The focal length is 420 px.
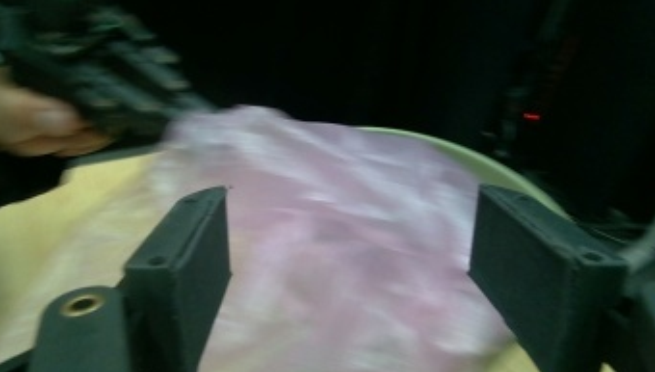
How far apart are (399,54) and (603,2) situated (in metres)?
0.842

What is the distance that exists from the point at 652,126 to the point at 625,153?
13.0 centimetres

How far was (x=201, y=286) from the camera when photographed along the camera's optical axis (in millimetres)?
82

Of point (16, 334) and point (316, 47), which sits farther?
point (316, 47)

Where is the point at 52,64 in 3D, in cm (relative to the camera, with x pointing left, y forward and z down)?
(14.7, 21.8, -6.5)

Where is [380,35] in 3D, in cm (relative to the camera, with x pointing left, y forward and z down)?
(-19.4, 154.0, -55.3)

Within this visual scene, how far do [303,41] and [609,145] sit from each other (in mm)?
1219

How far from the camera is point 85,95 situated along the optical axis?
0.721 ft

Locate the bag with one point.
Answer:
[330, 239]

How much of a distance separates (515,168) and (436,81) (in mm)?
789

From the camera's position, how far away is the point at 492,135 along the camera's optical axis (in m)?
1.910

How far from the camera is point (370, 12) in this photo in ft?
4.961

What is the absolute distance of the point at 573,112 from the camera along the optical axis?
1821 millimetres

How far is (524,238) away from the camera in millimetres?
85

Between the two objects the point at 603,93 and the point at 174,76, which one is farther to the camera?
the point at 603,93

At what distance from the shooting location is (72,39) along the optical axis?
229mm

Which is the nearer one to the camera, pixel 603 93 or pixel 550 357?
pixel 550 357

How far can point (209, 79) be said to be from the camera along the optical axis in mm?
1491
